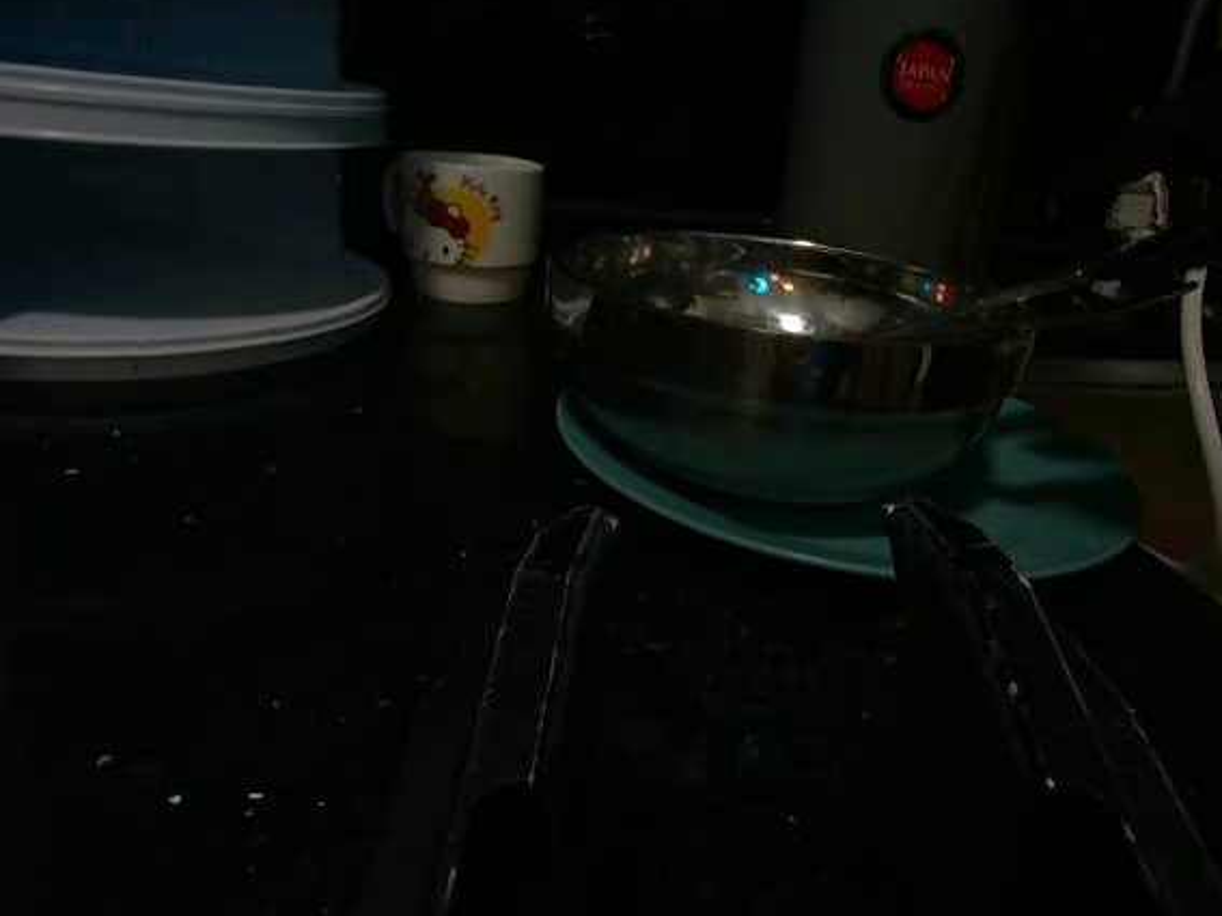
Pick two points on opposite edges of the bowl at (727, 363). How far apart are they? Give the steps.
True span ≈ 14.3 cm
Edges: (569, 346), (1008, 395)
Apparent span = √((1008 − 569)² + (395 − 346)²) = 442 px
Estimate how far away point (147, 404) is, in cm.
34.1
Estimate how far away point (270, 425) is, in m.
0.336
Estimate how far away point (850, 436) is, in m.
0.266
